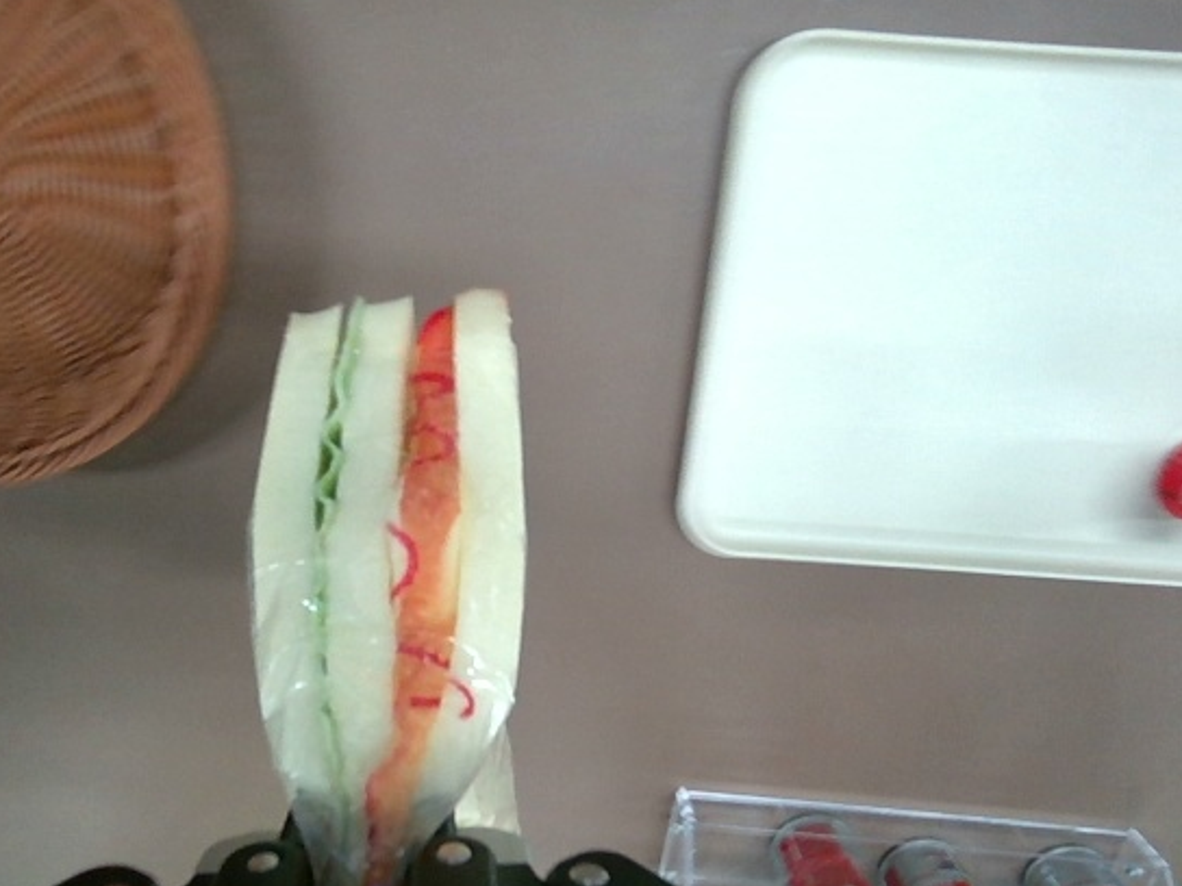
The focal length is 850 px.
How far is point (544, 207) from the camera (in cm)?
42.3
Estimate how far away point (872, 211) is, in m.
0.415
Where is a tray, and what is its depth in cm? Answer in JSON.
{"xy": [928, 307], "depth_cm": 43.1}
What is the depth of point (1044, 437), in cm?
45.3
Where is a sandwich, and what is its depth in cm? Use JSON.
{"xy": [381, 591], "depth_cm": 12.4}
